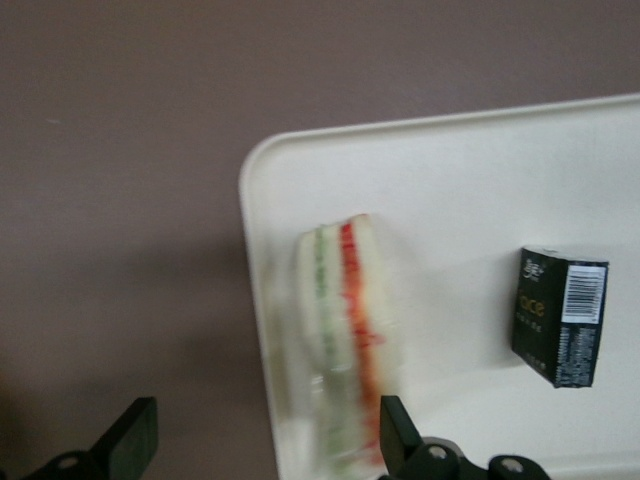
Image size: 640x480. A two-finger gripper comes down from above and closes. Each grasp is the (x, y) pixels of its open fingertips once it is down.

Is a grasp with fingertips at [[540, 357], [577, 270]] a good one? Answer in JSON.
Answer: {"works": false, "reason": "too_narrow"}

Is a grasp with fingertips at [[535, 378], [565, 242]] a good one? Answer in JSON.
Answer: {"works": true}

